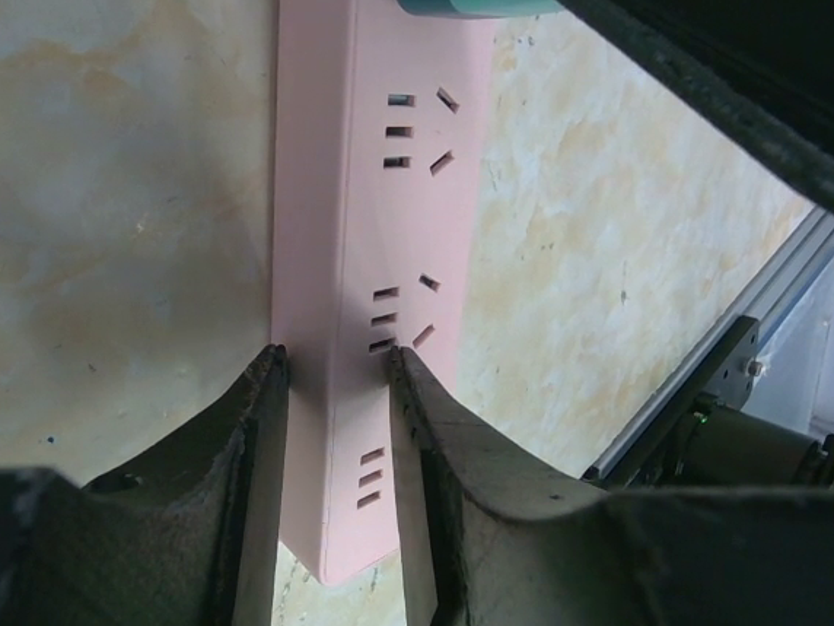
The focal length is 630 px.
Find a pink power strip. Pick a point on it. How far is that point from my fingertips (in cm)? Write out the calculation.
Where the fingertips would meet: at (338, 362), depth ≈ 14.9 cm
Pink power strip: at (381, 69), depth ≈ 12.3 cm
Forward = object depth − fingertip depth = 12.3 − 14.9 = -2.6 cm
Right of the fingertips ≈ 0.8 cm
Down from the fingertips ≈ -6.0 cm
Total distance = √(forward² + right² + down²) = √((-2.6)² + 0.8² + (-6.0)²) = 6.6 cm
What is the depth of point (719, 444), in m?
0.343
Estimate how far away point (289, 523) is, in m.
0.160
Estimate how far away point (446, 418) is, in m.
0.100
